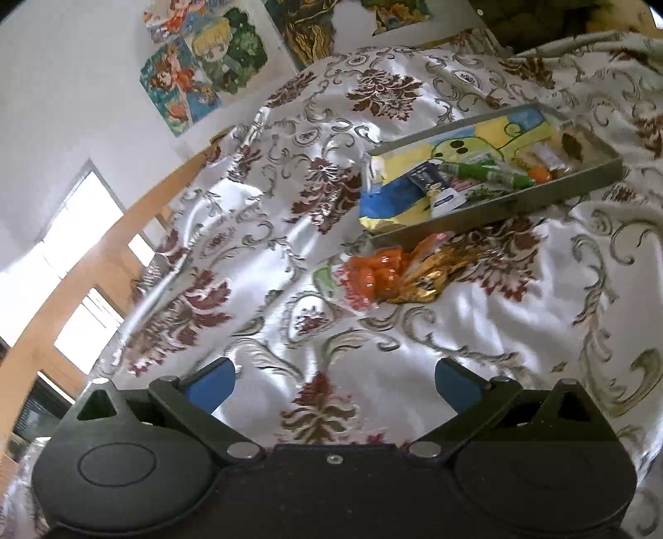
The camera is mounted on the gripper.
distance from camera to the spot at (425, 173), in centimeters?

approximately 43.1 centimeters

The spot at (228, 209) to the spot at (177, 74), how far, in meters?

approximately 0.844 meters

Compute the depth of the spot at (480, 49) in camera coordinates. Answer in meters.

approximately 0.675 meters

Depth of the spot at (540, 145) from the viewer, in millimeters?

approximately 322 millimeters

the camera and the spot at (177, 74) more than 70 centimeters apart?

yes

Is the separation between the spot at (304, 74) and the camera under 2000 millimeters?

yes

